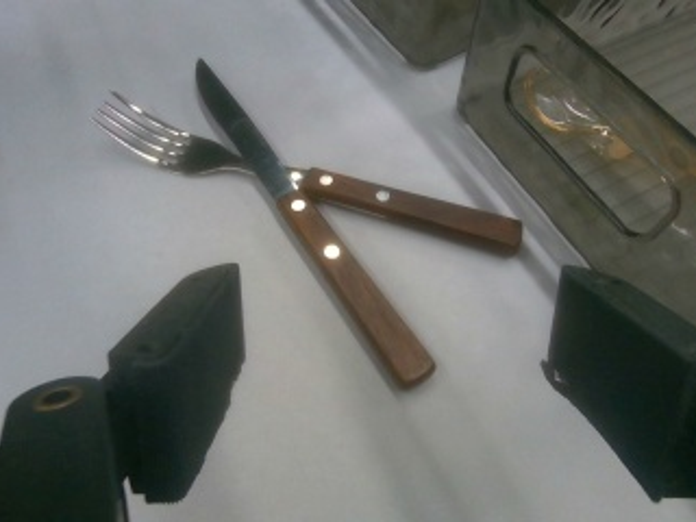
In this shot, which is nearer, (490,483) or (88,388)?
(88,388)

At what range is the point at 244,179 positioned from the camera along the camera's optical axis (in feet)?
0.741

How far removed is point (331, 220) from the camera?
21.3 cm

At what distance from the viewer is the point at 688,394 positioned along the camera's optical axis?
0.066 meters

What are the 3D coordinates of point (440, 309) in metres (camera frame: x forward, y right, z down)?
(0.192, 0.038, 0.020)

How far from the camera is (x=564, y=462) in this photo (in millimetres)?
163

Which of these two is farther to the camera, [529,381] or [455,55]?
[455,55]

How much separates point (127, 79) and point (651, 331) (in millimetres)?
276

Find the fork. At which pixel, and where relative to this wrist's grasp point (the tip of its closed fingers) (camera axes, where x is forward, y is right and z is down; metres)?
(416, 214), offset (0.090, 0.019, -0.027)

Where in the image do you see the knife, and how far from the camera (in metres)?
(355, 288), 0.186 metres

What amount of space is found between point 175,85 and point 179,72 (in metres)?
0.010

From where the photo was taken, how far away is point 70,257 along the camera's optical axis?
0.207 meters

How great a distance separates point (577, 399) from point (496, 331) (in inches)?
3.75

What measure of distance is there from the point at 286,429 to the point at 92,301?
0.098 meters

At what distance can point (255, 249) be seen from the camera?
207mm

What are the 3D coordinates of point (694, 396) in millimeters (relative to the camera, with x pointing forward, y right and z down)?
(66, 49, 19)

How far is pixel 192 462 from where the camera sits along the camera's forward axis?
0.075m

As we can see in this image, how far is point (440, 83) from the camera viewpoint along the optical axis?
0.255 metres

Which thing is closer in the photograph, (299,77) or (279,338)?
(279,338)
